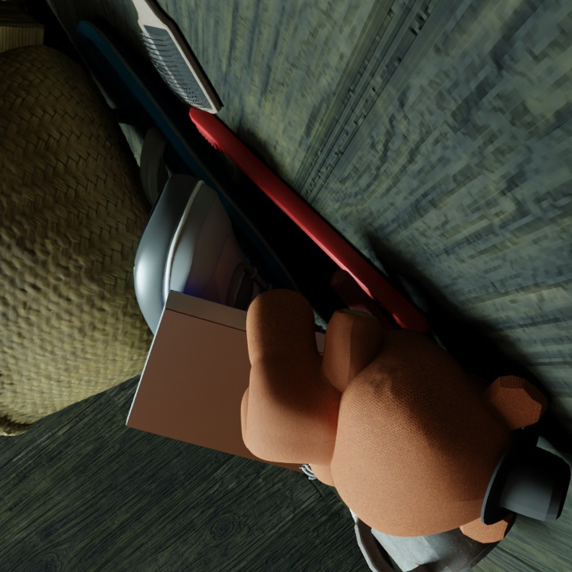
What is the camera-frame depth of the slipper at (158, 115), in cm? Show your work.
Edges: (77, 34), (298, 284)
True span across the view ≈ 27.5 cm
Apparent span = √((298 − 77)² + (284 − 34)²) = 334 px
Focal length ≈ 730 px
Distance = focal length × true span ÷ apparent span = 730 × 27.5 ÷ 334 = 60.1 cm
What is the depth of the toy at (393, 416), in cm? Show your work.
Edges: (246, 311), (539, 421)
True span across the view ≈ 15.8 cm
Apparent span = √((539 − 246)² + (421 − 311)²) = 313 px
Distance = focal length × true span ÷ apparent span = 730 × 15.8 ÷ 313 = 36.8 cm
